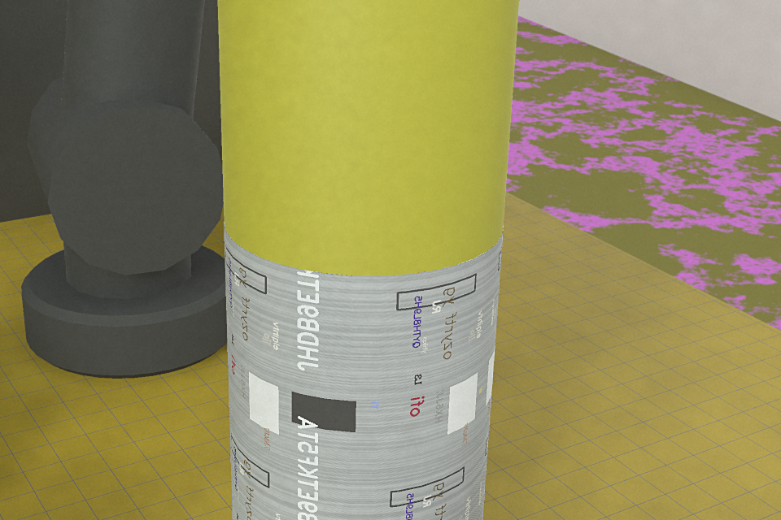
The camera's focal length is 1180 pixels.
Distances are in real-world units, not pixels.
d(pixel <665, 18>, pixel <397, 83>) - 401.7 cm
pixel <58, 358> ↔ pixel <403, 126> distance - 33.1 cm
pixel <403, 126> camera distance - 31.9 cm
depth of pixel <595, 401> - 58.3 cm
